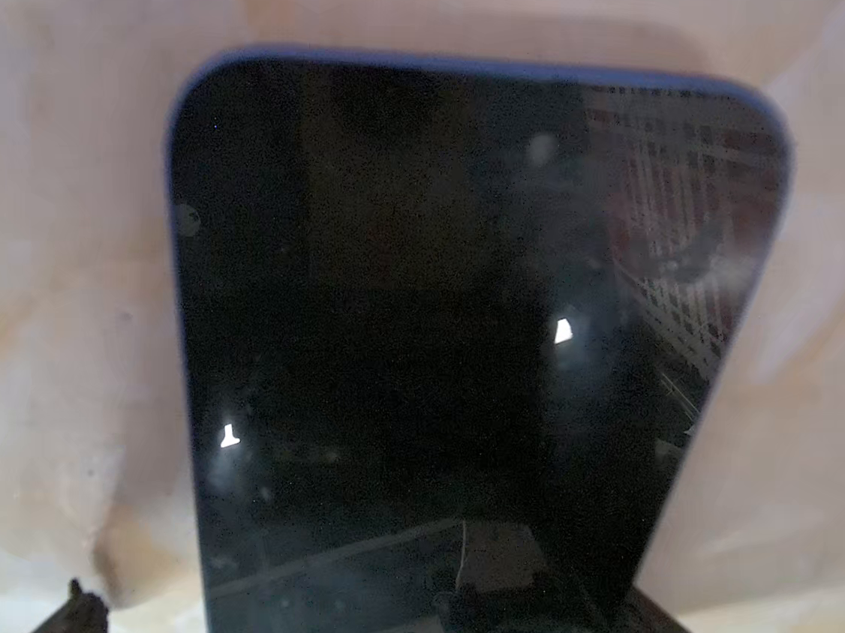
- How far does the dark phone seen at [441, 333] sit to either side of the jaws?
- It's 1.2 cm to the right.
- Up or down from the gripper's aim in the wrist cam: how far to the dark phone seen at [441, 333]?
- 6.0 cm up in the wrist view.
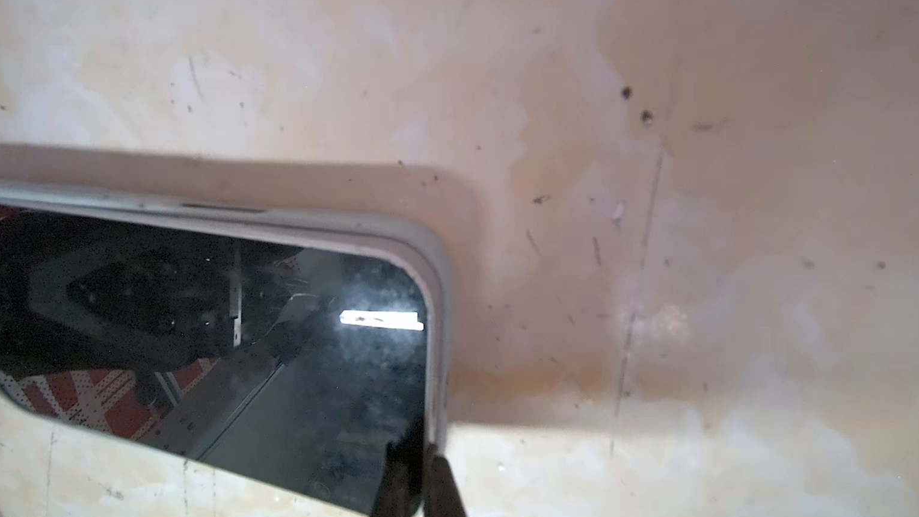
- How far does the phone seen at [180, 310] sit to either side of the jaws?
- It's 5.8 cm to the left.
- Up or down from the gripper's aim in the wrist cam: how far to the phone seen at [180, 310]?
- 3.2 cm up in the wrist view.
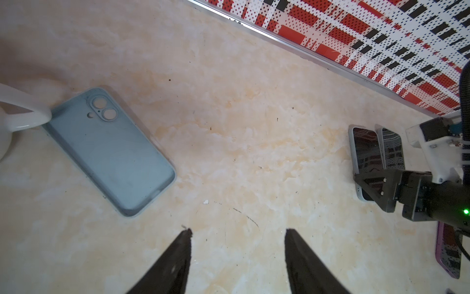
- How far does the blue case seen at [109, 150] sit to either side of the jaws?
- It's 15.7 cm to the left.
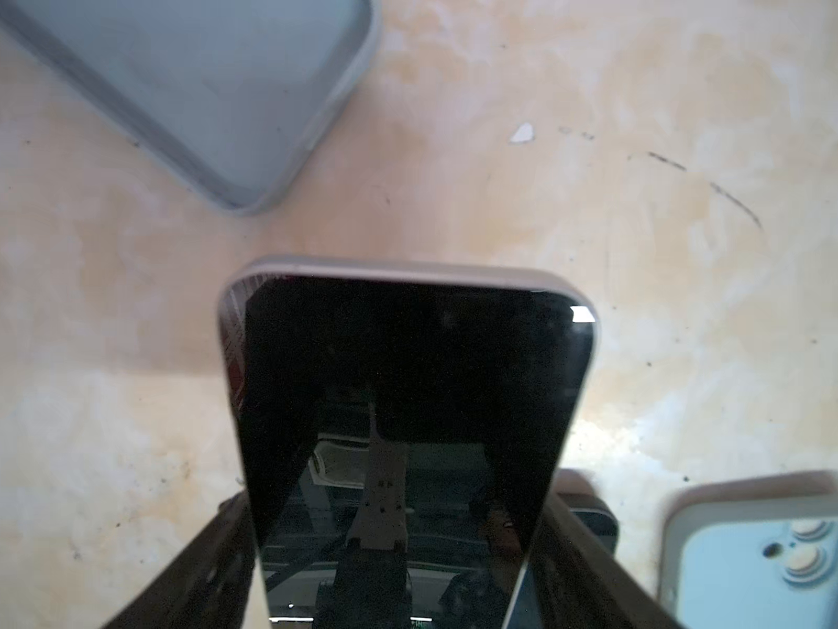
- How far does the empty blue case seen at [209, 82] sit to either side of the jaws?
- It's 5.3 cm to the left.
